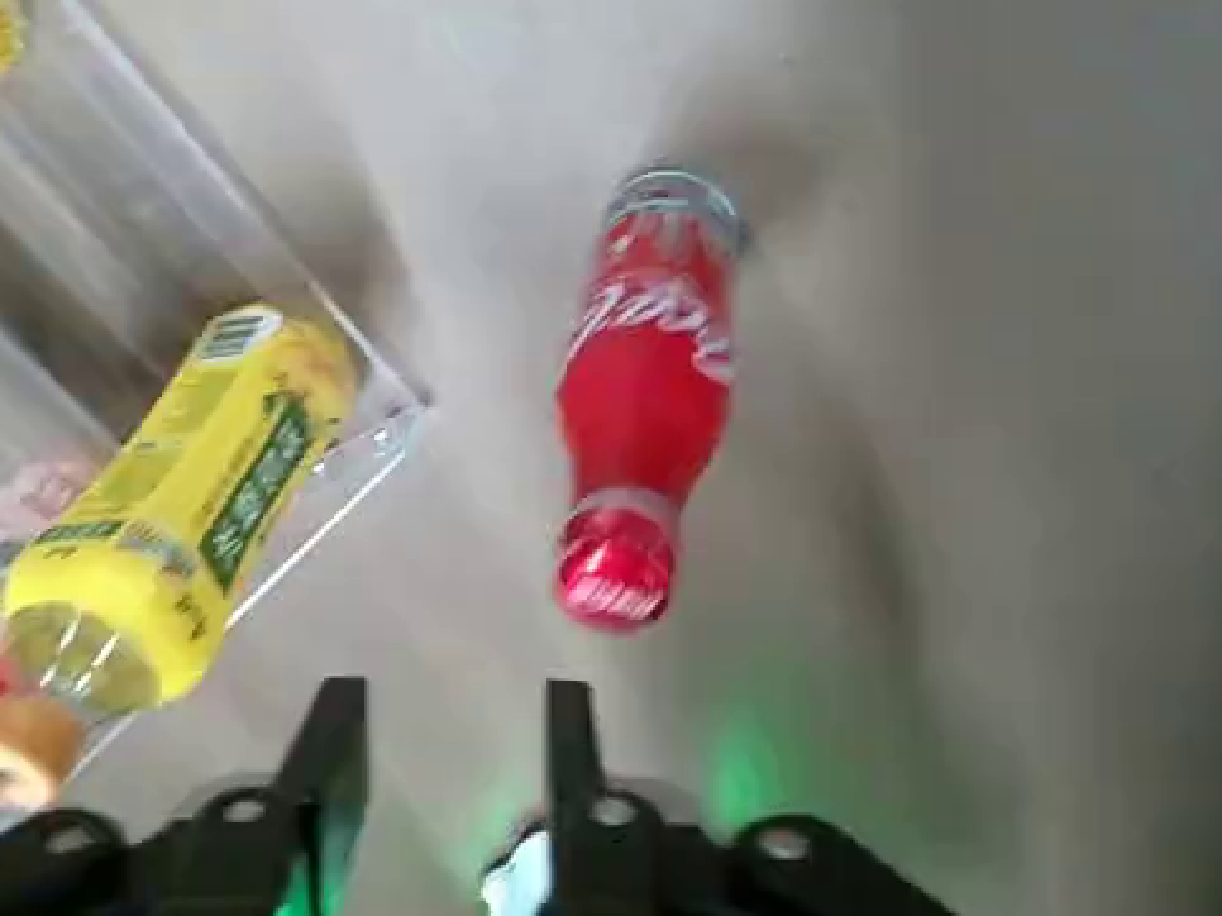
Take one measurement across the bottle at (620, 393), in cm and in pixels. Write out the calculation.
Real size ≈ 4.4 cm
Endpoints: (563, 379), (725, 420)
Size in pixels = sqrt((725 - 563)^2 + (420 - 379)^2) = 167 px
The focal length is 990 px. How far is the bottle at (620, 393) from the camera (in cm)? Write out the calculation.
Depth = focal length * real size / size in pixels = 990 * 4.4 / 167 = 26.1 cm
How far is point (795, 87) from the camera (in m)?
0.33
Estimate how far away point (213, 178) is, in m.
0.40
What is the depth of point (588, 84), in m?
0.35
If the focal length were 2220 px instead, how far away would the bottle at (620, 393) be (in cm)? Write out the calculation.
Depth = focal length * real size / size in pixels = 2220 * 4.4 / 167 = 58.5 cm
